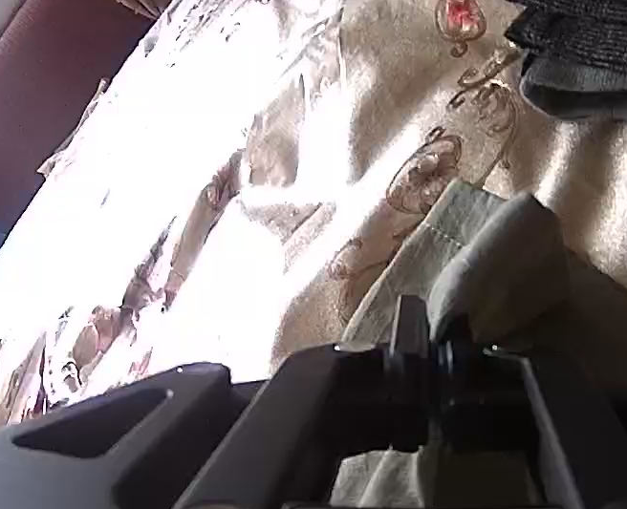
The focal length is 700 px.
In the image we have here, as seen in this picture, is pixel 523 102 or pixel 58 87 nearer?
pixel 523 102

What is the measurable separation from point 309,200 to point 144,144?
0.407 meters

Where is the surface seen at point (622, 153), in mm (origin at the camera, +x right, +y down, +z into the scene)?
(108, -34, 231)

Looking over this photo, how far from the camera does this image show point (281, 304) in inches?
12.62

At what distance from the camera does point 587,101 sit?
252 millimetres

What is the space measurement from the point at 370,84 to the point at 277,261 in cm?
10.4

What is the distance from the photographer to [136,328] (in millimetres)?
479

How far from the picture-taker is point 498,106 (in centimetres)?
29.1

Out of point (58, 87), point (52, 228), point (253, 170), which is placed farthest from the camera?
point (58, 87)

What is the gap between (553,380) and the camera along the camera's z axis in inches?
3.26

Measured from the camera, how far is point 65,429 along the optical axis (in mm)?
78

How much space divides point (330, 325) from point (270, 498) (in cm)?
22.2

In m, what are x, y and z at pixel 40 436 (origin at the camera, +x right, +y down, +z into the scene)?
(-0.031, 0.021, 0.075)

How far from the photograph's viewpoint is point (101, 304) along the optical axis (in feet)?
1.817

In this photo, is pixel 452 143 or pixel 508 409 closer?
pixel 508 409

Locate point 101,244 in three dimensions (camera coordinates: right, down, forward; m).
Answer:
(-0.204, -0.005, 0.668)

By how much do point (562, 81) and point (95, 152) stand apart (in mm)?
829

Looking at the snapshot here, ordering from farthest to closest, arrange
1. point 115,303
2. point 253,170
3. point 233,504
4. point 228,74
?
point 228,74
point 115,303
point 253,170
point 233,504

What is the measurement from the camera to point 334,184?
1.186 ft

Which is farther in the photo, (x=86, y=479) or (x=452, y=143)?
(x=452, y=143)

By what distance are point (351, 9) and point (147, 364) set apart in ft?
0.826

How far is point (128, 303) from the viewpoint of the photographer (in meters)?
0.508

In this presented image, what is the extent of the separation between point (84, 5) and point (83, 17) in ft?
0.127
